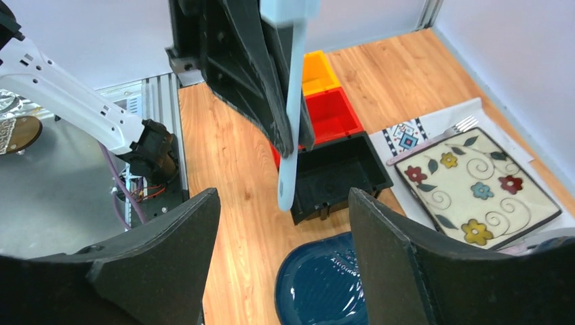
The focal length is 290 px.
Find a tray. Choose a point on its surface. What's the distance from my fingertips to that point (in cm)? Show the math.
Where the fingertips would meet: pixel (272, 196), depth ≈ 14.9 cm
Tray: pixel (485, 203), depth ≈ 53.0 cm
Ahead = object depth - fingertip depth = 53.0 - 14.9 = 38.1 cm
Right of the fingertips ≈ 37.6 cm
Down from the fingertips ≈ 6.0 cm
Total distance = √(ahead² + right² + down²) = √(38.1² + 37.6² + 6.0²) = 53.9 cm
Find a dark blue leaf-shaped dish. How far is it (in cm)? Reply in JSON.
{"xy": [320, 299], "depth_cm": 46.1}
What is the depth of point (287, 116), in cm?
16.7
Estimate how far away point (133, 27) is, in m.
0.650
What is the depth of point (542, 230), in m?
0.505
